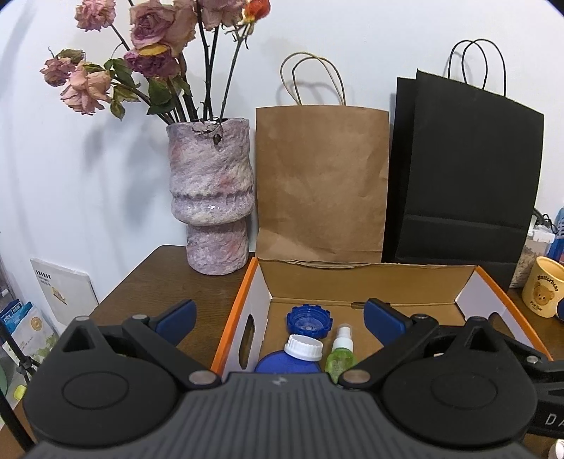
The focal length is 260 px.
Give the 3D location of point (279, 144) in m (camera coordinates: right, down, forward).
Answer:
(-0.003, -0.139, 0.386)

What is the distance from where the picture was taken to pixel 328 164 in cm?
37.0

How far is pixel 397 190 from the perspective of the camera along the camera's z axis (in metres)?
0.36

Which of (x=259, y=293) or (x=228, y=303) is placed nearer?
(x=259, y=293)

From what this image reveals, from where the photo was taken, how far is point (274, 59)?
1.210ft

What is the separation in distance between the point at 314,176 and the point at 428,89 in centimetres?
21.2

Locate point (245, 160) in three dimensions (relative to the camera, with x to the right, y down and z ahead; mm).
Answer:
(-51, -110, 372)

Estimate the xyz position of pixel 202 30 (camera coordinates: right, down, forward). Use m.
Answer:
(-0.088, -0.231, 0.220)

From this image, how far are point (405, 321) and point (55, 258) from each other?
100.7 centimetres

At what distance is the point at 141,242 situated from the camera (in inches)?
22.01

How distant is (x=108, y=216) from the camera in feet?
1.80

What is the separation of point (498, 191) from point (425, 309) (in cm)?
21.4

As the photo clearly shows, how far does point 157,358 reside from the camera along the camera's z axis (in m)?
0.07

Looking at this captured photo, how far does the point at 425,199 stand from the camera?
0.32m

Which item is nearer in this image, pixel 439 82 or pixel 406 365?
pixel 406 365

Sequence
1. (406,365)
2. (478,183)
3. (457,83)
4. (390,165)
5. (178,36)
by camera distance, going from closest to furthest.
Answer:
1. (406,365)
2. (178,36)
3. (457,83)
4. (478,183)
5. (390,165)

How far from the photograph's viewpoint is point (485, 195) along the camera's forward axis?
0.980ft

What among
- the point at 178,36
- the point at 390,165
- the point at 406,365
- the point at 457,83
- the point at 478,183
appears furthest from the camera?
the point at 390,165

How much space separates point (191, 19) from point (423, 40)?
1.227 feet

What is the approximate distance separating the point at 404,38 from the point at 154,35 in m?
0.39

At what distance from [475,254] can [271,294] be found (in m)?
0.33

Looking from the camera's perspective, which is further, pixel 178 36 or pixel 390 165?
pixel 390 165

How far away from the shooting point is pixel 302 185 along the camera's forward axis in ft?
1.28
